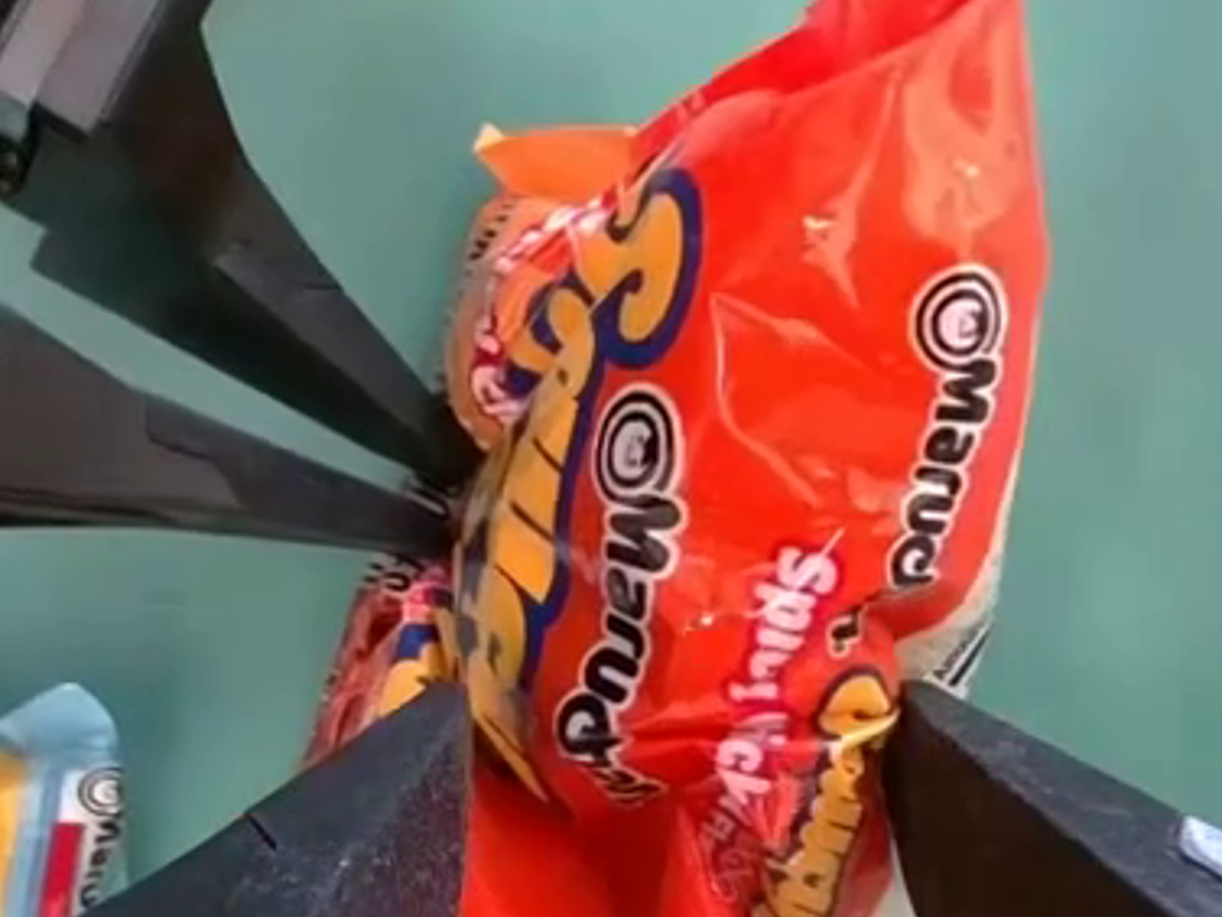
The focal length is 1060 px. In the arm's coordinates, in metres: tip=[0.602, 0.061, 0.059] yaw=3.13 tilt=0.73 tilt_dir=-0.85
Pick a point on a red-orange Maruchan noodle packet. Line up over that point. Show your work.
Red-orange Maruchan noodle packet: at (771, 469)
Where the gripper would land: (707, 747)
Error right in the picture ≈ 0.012 m
Error up in the picture ≈ 0.025 m
Picture right, in the arm's axes = (cos(yaw), sin(yaw)) = (cos(3.13), sin(3.13)) = (-1.000, 0.012)
Picture up, in the arm's axes = (-sin(yaw), cos(yaw)) = (-0.012, -1.000)
Move = error right × picture right + error up × picture up = 0.012 × (-1.000, 0.012) + 0.025 × (-0.012, -1.000) = (-0.012, -0.025) m
New position = tip + move = (0.602, 0.061) + (-0.012, -0.025) = (0.590, 0.036) m
Length of the move = √((-0.012)² + (-0.025)²) = 0.028 m
Lined up before the move (within 0.02 m)? 0.028 ≥ 0.02, so no
